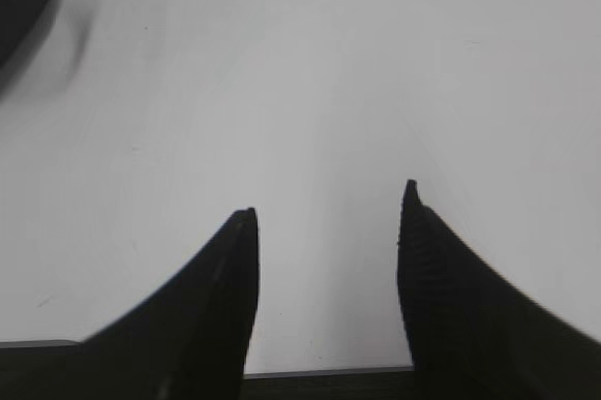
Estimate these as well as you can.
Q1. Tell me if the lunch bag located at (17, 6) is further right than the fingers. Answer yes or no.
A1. no

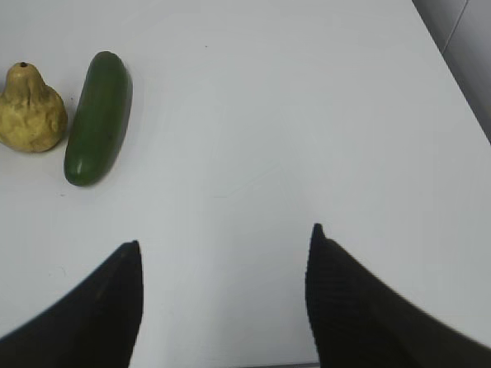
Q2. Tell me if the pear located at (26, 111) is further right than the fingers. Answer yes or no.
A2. no

